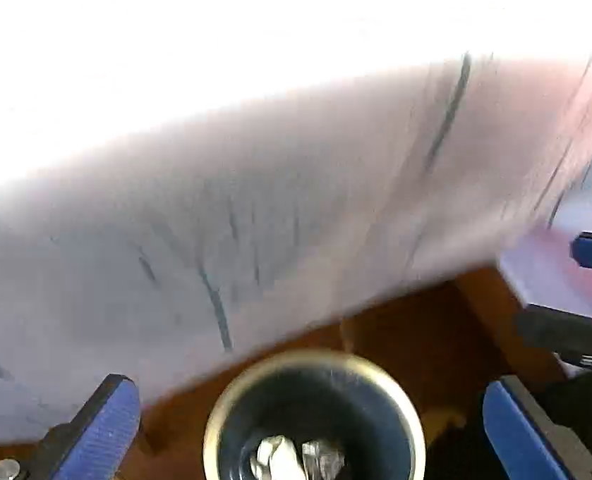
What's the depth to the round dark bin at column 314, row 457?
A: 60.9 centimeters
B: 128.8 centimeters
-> A
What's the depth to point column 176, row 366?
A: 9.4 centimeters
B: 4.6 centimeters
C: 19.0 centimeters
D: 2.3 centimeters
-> C
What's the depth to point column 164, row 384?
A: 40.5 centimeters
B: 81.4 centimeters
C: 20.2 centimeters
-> C
